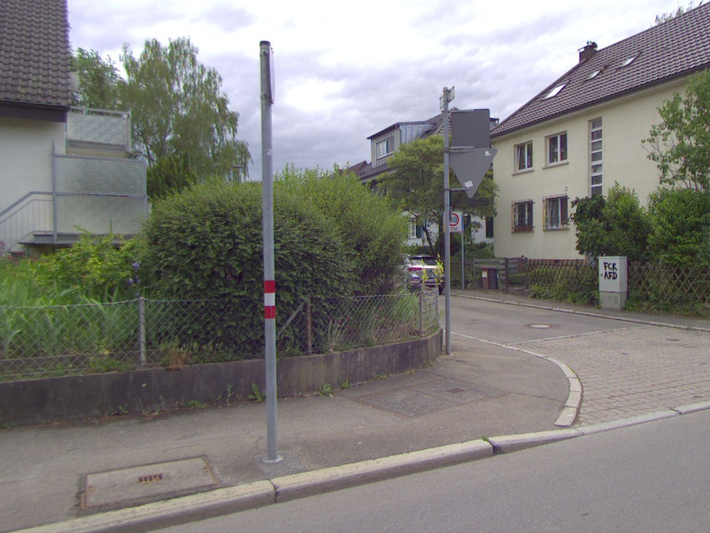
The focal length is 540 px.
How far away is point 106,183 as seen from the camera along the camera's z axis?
13473mm

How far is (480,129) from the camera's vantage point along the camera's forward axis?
27.4ft

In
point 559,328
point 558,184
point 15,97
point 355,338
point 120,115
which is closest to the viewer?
point 355,338

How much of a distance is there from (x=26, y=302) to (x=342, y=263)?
3.21 m

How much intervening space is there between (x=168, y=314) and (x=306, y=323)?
4.85ft

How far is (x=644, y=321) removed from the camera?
12387 mm

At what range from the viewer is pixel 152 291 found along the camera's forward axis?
19.8 feet

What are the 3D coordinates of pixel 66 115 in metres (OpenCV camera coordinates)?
(-8.24, -4.17, 16.10)

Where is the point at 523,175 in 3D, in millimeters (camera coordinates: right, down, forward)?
(7973, -4112, 25125)

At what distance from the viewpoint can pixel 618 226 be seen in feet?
51.7

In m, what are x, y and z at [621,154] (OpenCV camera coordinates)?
(10.10, -4.08, 19.90)

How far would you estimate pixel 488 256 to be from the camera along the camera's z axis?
2265 cm

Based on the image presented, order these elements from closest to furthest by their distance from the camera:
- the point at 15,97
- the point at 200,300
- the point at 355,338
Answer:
the point at 200,300 < the point at 355,338 < the point at 15,97

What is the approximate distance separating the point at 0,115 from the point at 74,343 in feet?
35.3

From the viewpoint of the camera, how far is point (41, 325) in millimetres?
5193

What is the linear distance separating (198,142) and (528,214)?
25.8 m

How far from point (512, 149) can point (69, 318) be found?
2372 centimetres

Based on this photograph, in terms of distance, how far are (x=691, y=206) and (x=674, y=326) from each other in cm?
389

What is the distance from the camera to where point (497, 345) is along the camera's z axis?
952 centimetres

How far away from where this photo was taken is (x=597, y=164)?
68.5 ft

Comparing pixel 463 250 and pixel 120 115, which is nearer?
pixel 120 115

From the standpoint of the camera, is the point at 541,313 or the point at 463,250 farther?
the point at 463,250

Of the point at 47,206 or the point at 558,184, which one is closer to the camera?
the point at 47,206
